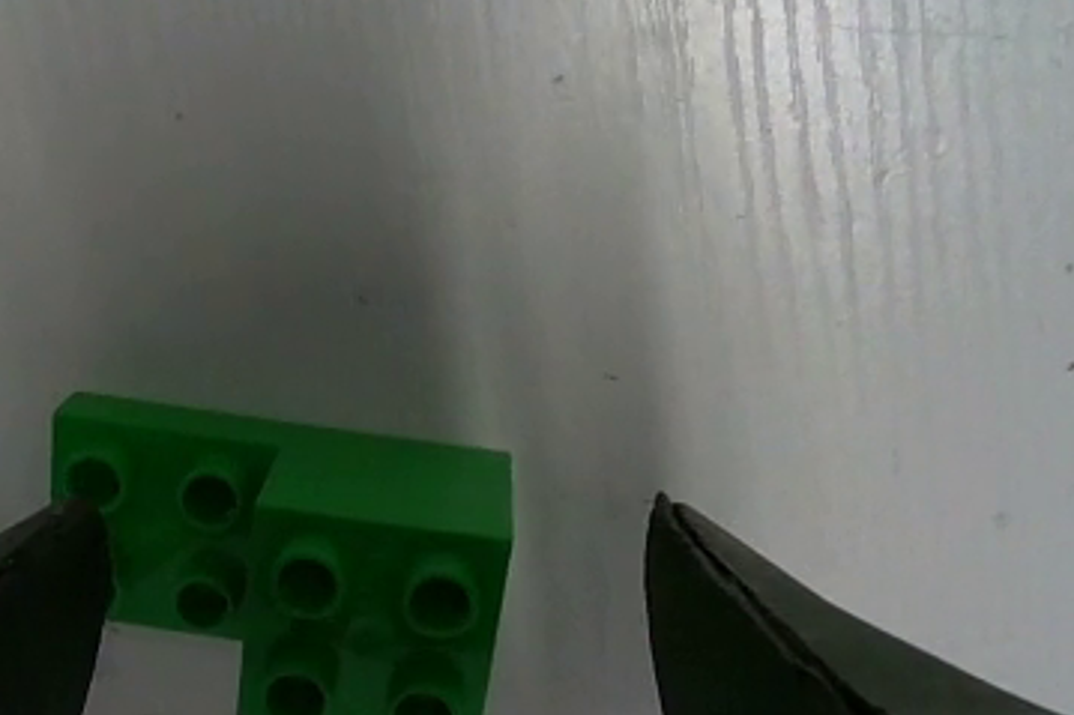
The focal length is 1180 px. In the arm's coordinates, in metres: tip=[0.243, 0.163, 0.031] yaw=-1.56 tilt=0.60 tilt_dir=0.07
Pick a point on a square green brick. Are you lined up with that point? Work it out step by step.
Square green brick: at (345, 551)
Spot straight below the gripper: (373, 527)
Offset right in the image: about -0.002 m
Offset up in the image: about 0.001 m
Image right, in the arm's axes = (cos(yaw), sin(yaw)) = (cos(-1.56), sin(-1.56)) = (0.011, -1.000)
Image up, in the arm's axes = (-sin(yaw), cos(yaw)) = (1.000, 0.011)
Move = offset right * image right + offset up * image up = -0.002 * (0.011, -1.000) + 0.001 * (1.000, 0.011) = (0.001, 0.002) m
Target = tip + move = (0.243, 0.163) + (0.001, 0.002) = (0.244, 0.165) m
Distance to move = sqrt(0.001^2 + 0.002^2) = 0.002 m
Lined up (within 0.02 m)? 0.002 < 0.02, so yes
